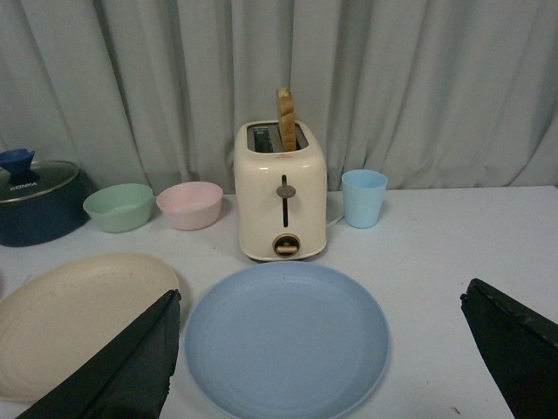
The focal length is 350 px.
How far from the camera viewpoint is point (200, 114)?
1.982ft

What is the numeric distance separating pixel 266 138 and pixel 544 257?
0.464 m

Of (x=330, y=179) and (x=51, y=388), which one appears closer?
(x=51, y=388)

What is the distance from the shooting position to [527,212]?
0.634 metres

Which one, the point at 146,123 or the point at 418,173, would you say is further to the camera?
the point at 418,173

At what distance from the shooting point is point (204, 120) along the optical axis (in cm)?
61.1

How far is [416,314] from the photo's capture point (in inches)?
16.92

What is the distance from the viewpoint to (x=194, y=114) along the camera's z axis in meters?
0.604

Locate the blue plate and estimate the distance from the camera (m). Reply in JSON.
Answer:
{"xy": [288, 341], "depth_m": 0.391}

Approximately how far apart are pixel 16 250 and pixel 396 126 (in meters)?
0.693

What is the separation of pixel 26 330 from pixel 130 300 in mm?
118

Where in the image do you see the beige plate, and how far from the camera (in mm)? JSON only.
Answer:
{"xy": [79, 319], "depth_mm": 432}

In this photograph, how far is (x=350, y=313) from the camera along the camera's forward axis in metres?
0.421

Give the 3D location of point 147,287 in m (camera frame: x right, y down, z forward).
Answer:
(-0.181, 0.102, 0.477)

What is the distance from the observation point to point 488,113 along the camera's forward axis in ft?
2.045

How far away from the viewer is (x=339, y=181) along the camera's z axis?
69.9 centimetres

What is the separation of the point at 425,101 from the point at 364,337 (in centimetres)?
43.4

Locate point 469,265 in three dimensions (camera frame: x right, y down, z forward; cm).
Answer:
(28.1, 7.7, 51.0)

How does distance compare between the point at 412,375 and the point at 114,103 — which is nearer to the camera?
the point at 412,375
